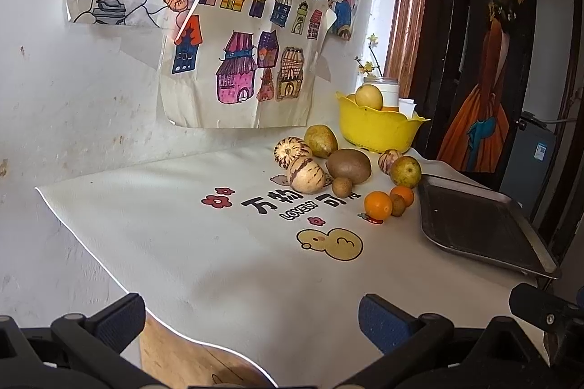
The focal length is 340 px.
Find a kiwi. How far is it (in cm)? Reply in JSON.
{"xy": [350, 164], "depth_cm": 44.3}
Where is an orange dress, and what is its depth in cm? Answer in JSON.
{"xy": [483, 105], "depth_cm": 99.0}
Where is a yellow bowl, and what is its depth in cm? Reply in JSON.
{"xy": [373, 129], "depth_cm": 62.1}
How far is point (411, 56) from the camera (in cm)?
67.4
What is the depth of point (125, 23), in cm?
31.0
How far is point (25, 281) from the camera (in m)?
0.329
